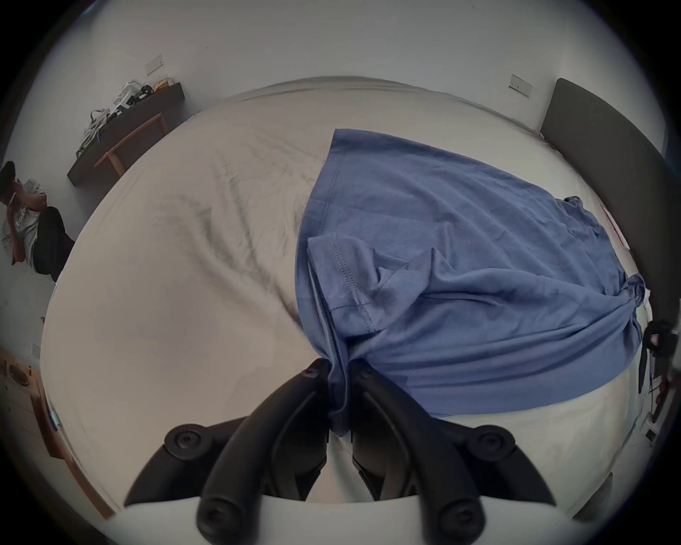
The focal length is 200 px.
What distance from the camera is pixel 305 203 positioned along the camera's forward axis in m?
0.184

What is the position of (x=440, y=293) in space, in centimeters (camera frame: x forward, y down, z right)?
(14.0, 1.5, 7.5)

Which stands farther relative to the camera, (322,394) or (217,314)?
(217,314)

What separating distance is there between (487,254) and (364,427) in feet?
0.569

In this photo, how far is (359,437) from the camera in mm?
75

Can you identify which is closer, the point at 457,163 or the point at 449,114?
the point at 457,163

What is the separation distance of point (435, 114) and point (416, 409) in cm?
62.1

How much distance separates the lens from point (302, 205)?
0.597 ft

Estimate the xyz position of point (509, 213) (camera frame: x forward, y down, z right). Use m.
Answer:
(0.178, -0.072, 0.202)

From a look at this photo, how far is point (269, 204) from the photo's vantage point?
18.6cm

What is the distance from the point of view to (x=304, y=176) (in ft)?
0.686

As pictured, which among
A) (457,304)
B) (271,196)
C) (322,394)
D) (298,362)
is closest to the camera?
(322,394)

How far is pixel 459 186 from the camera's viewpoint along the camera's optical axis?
0.652ft

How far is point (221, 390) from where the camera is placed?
102mm

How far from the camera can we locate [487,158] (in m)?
0.265

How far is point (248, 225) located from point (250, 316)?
89 mm

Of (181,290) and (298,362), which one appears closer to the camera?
(298,362)

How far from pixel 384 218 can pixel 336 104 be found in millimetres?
439

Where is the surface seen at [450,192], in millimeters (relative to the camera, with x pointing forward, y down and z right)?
(192, -90, 123)

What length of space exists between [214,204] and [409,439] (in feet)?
0.840

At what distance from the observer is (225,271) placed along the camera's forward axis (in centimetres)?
14.7

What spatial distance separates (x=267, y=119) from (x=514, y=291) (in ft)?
1.738

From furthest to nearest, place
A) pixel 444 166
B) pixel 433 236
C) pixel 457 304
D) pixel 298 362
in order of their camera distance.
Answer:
pixel 444 166
pixel 433 236
pixel 457 304
pixel 298 362
